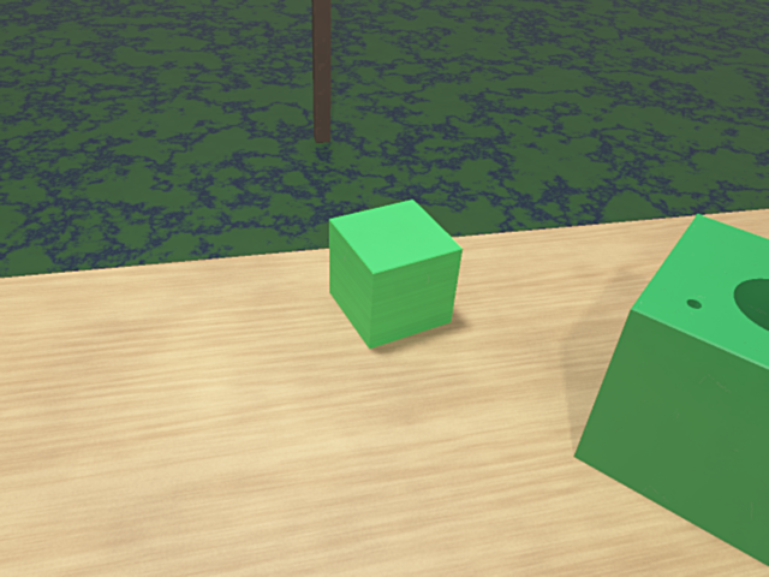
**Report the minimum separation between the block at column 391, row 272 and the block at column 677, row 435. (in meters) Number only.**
0.077

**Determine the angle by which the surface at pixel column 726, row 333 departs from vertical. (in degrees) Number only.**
90

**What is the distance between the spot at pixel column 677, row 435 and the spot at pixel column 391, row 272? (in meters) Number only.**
0.121

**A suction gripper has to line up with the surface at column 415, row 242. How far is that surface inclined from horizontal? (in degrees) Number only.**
0

